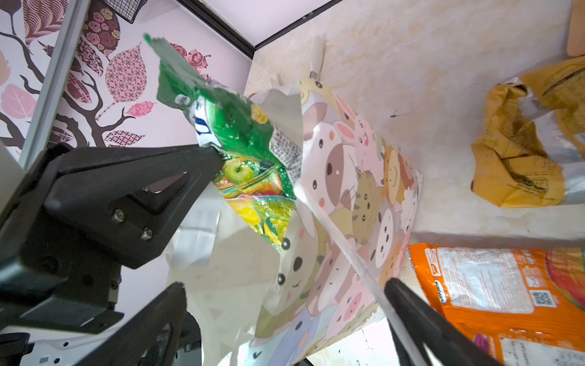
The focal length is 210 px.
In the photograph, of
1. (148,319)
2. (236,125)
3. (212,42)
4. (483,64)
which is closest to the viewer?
(148,319)

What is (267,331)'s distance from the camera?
4.18 inches

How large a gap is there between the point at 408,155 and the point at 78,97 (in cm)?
75.0

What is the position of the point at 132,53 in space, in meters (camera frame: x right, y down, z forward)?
(-0.425, -0.316, 0.576)

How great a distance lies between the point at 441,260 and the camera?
0.235 meters

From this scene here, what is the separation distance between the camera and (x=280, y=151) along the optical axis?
0.368ft

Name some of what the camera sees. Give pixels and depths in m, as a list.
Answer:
- orange snack (506,285): 0.196 m

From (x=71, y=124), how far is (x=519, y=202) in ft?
2.724

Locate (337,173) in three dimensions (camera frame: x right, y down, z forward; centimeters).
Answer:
(3.2, 0.0, 12.1)

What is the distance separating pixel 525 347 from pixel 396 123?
0.269 metres

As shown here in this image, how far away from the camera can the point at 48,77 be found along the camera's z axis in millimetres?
457

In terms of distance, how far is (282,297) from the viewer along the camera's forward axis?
0.342 feet

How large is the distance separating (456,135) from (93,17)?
32.21 inches

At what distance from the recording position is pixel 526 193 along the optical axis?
190 mm

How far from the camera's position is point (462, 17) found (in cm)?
30.2

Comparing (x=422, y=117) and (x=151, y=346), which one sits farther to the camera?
(x=422, y=117)

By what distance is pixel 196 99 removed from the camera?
0.098 m

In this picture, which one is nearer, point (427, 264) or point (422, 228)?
point (427, 264)
